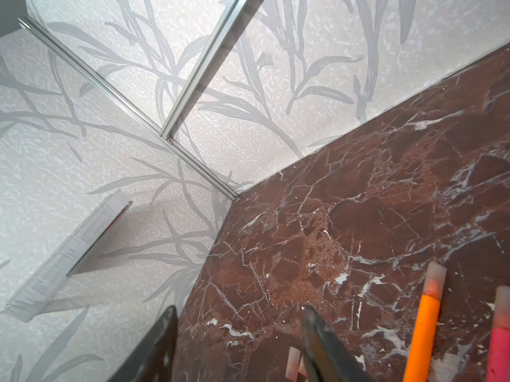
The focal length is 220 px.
Aligning the TCP with the pinkish pen cap located at (436, 271) requires a shift to the right.
The horizontal offset in the image from the tool tip to the orange pen located at (419, 357) is 0.178 m to the right.
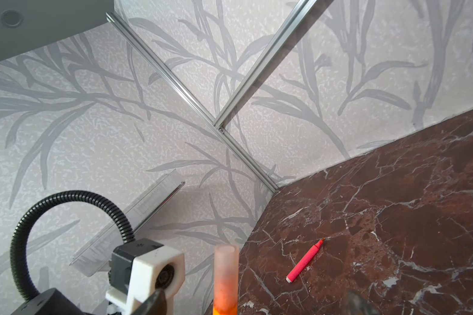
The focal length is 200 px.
Aligning the TCP with the red-pink pen located at (306, 259) requires a shift to the right.
The horizontal offset in the image from the tool tip to the orange pen located at (225, 302) is 0.014 m to the left.
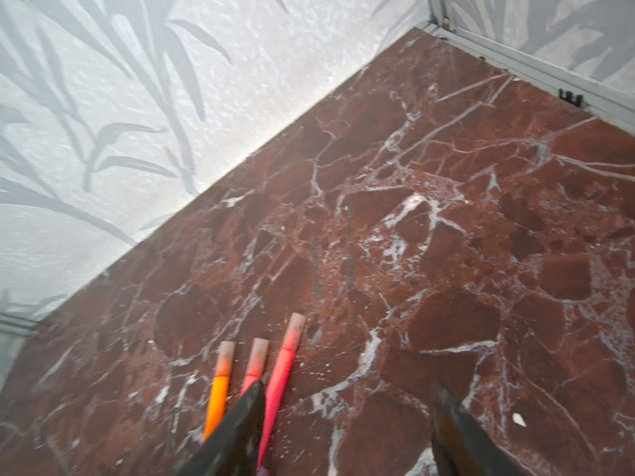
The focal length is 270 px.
Aligning the TCP with the orange pen located at (216, 405) requires a shift to the left.
